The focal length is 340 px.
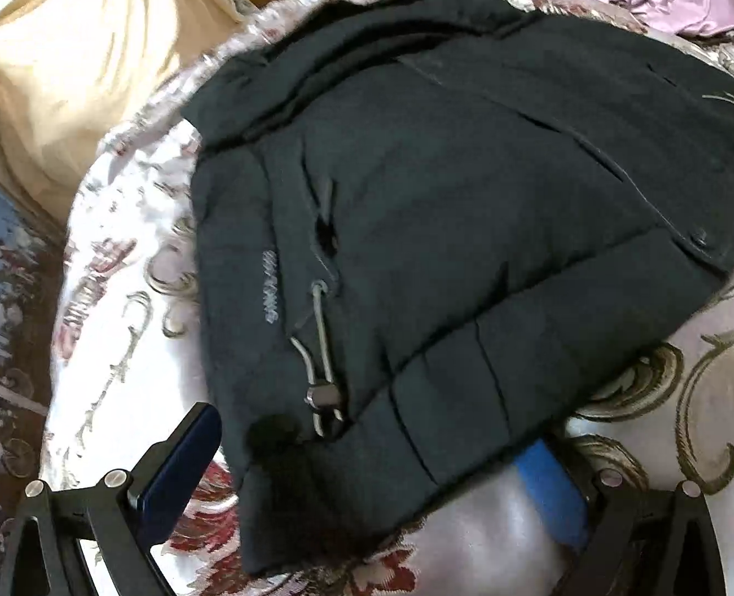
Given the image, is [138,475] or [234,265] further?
[234,265]

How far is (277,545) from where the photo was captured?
8.1 cm

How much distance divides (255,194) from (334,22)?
0.27 meters

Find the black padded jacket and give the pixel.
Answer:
(450, 191)

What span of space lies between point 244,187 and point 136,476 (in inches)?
9.25

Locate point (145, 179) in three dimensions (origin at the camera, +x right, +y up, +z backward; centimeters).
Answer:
(-30.2, 16.6, -37.1)

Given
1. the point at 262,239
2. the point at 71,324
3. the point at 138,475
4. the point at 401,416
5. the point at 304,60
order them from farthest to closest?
the point at 304,60 → the point at 71,324 → the point at 262,239 → the point at 401,416 → the point at 138,475

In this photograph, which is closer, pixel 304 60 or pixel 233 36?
pixel 304 60

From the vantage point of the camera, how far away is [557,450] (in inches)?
2.85

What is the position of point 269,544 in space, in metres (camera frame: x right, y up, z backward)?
(-0.030, -0.076, -0.081)

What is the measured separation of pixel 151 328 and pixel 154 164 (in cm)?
35.9

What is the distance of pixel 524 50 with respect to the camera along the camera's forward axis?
0.23 metres

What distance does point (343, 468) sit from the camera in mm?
96

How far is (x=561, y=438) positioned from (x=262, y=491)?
9.4 cm

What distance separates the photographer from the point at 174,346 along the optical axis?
0.18 metres

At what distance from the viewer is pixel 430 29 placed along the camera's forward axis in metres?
0.28

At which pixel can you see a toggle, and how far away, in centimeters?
(321,397), 10.9 centimeters

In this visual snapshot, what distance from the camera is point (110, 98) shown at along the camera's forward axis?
0.78 meters

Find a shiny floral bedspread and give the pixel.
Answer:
(698, 367)

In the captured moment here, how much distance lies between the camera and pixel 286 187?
0.21 meters
